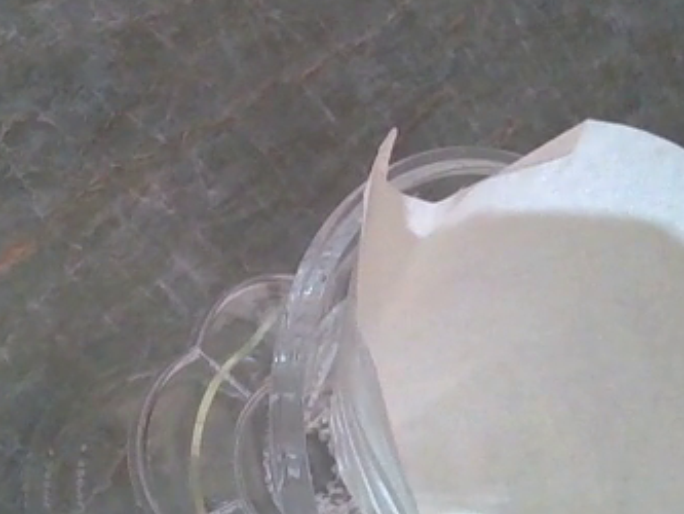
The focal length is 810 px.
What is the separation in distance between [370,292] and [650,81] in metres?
0.477

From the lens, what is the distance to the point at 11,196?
291 millimetres

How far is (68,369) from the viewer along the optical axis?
0.284m

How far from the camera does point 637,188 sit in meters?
0.146

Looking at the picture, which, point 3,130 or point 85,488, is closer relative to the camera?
point 85,488

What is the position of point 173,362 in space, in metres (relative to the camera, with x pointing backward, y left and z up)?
(-0.307, 0.065, -0.041)

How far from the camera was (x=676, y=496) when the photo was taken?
0.521 ft

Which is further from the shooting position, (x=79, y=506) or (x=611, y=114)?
(x=611, y=114)

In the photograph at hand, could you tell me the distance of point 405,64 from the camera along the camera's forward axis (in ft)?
1.398

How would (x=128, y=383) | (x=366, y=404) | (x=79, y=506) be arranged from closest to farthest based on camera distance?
(x=366, y=404), (x=79, y=506), (x=128, y=383)

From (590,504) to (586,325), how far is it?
1.38 inches

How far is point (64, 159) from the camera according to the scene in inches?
12.10

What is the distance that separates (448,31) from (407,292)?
1.149ft

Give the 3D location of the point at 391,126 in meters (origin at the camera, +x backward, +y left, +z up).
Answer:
(-0.407, -0.023, 0.064)

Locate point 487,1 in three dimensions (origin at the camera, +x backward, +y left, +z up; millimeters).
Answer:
(-478, -82, 146)

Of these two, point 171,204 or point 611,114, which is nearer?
point 171,204

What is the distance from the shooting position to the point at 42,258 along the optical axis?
291 mm

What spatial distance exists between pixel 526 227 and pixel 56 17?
0.832 feet

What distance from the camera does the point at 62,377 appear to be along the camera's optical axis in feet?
0.926

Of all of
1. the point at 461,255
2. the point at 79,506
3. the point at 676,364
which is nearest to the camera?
the point at 461,255

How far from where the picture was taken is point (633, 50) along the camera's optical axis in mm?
543

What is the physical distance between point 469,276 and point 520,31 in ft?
1.251

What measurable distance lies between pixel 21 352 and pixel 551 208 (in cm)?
20.5
